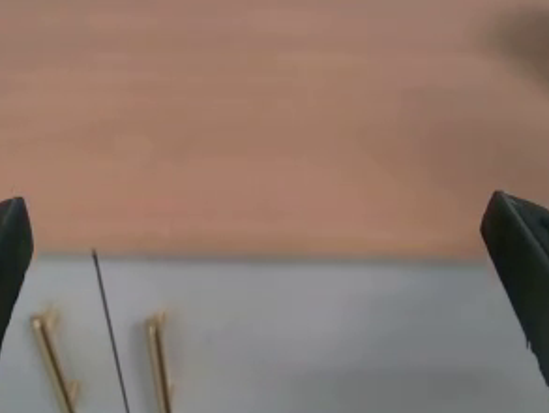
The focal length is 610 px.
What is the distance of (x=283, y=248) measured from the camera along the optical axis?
14.67 inches

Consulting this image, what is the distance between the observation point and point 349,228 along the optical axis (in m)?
0.392

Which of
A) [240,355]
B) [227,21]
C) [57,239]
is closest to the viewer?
[57,239]

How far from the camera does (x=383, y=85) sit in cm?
54.0

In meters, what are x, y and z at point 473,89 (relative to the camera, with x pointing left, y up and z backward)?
(-0.168, 0.099, -0.546)

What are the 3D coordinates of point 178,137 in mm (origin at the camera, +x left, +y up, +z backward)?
(72, 51, -454)

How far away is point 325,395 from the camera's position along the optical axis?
20.96 inches

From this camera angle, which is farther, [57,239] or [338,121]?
[338,121]

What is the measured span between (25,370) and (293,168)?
28.2 centimetres

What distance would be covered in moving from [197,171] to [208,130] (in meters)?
0.053

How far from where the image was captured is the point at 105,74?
0.521m

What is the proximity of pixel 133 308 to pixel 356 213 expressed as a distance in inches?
6.73

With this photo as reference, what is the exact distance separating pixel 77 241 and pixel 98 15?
1.085 feet

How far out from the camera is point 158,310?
0.433m

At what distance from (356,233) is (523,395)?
274 mm

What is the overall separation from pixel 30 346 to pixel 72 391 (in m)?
0.066

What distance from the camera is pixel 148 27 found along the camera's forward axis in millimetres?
599

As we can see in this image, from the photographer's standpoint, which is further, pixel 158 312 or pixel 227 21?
pixel 227 21

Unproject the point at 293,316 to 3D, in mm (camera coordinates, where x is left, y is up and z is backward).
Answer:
(-13, -80, -443)

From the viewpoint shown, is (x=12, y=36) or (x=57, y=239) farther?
(x=12, y=36)

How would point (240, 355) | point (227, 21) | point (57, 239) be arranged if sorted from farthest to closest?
point (227, 21) > point (240, 355) > point (57, 239)

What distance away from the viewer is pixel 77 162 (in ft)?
1.387

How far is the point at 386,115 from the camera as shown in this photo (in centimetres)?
50.1
